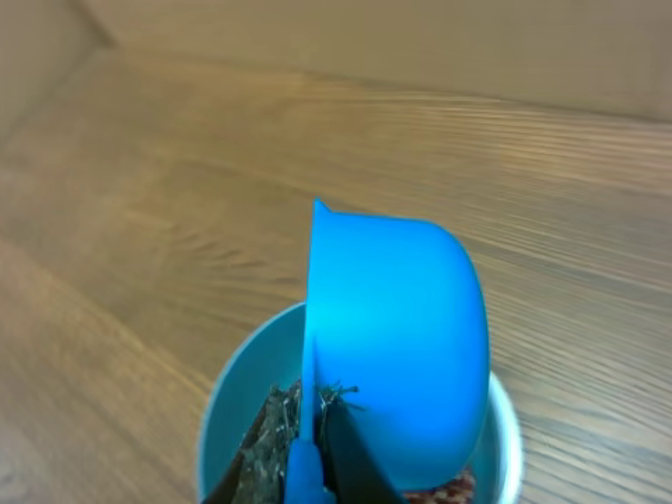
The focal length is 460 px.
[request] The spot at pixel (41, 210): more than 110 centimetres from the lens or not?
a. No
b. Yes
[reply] a.
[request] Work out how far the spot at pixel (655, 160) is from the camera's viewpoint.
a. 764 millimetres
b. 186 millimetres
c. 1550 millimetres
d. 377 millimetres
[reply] d.
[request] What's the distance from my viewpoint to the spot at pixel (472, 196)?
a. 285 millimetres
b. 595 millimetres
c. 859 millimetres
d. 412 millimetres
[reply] d.
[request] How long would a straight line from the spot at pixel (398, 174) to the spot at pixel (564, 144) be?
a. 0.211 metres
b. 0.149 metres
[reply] b.
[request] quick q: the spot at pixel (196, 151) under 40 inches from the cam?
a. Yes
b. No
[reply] a.
